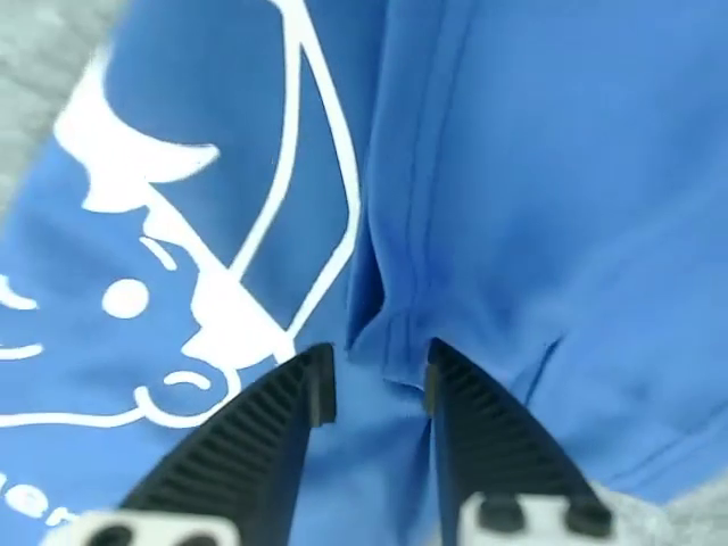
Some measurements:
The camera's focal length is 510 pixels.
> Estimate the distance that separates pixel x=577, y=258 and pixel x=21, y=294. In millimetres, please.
about 140 millimetres
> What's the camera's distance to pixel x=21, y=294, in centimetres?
about 13.5 centimetres
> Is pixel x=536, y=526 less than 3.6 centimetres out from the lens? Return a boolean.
false
